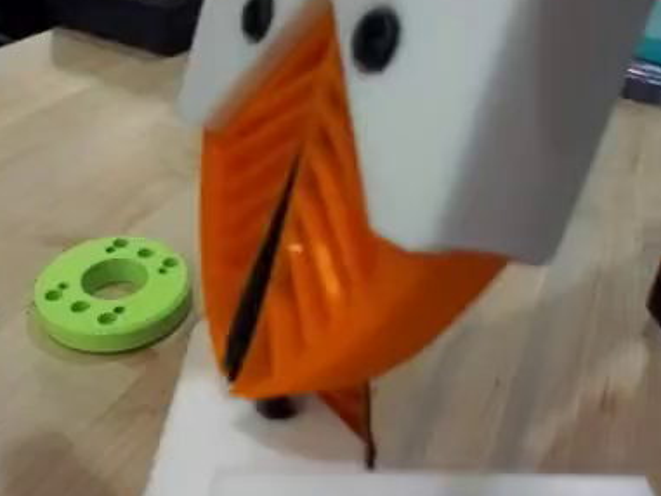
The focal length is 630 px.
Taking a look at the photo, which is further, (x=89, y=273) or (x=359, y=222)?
(x=89, y=273)

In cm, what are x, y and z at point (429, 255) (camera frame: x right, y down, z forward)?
(1.7, 0.1, 10.7)

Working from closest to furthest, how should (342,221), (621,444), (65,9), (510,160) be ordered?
(510,160)
(342,221)
(621,444)
(65,9)

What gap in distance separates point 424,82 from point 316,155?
0.035 meters

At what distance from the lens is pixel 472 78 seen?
9.6 centimetres

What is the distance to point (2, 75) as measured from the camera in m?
0.637

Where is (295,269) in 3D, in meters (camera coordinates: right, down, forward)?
(-0.007, 0.005, 0.133)

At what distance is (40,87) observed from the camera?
624 millimetres

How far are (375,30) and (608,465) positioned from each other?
0.307 meters

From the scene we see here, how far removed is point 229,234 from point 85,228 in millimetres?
333

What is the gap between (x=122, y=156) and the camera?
1.769 ft

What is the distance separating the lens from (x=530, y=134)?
10.4cm

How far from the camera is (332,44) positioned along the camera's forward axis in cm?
13.7

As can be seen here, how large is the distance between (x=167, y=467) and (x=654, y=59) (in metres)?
0.819

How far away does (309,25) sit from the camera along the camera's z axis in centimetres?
13.7

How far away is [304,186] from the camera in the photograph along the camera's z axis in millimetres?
134

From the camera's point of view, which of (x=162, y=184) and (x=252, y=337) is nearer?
(x=252, y=337)

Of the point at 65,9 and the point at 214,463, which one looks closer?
the point at 214,463

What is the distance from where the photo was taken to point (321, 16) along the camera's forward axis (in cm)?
13.5

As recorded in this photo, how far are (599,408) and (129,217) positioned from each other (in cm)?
34.5

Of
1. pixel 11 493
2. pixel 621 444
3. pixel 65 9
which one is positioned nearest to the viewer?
pixel 11 493

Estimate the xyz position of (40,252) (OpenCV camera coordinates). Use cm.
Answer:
(-19.3, 0.3, 43.4)

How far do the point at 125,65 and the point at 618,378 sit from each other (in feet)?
1.866
